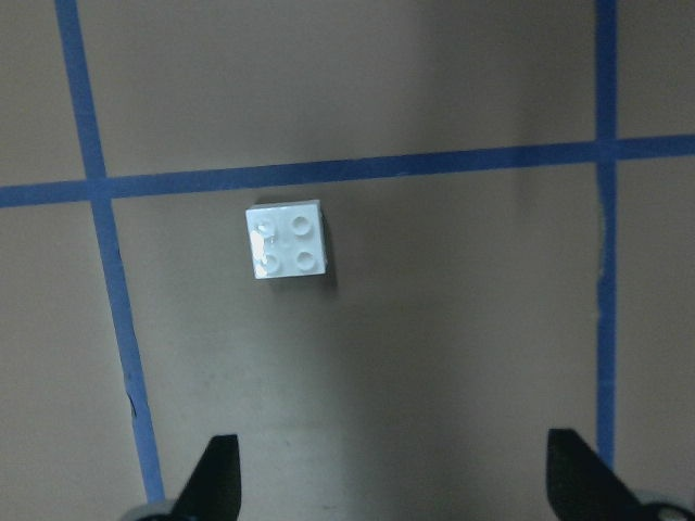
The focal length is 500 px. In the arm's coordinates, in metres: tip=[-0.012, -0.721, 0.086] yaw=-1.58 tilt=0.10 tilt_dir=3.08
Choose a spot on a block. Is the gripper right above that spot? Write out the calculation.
Block: pixel (286, 230)
Going straight down, the gripper lands at: (375, 337)
Offset right in the picture ≈ -0.043 m
Offset up in the picture ≈ 0.056 m
Picture right, in the arm's axes = (cos(yaw), sin(yaw)) = (cos(-1.58), sin(-1.58)) = (-0.009, -1.000)
Picture up, in the arm's axes = (-sin(yaw), cos(yaw)) = (1.000, -0.009)
Move = offset right × picture right + offset up × picture up = -0.043 × (-0.009, -1.000) + 0.056 × (1.000, -0.009) = (0.056, 0.042) m
Target = tip + move = (-0.012, -0.721) + (0.056, 0.042) = (0.044, -0.679) m
Length of the move = √(0.056² + 0.042²) = 0.070 m
Lined up (within 0.02 m)? 0.070 ≥ 0.02, so no
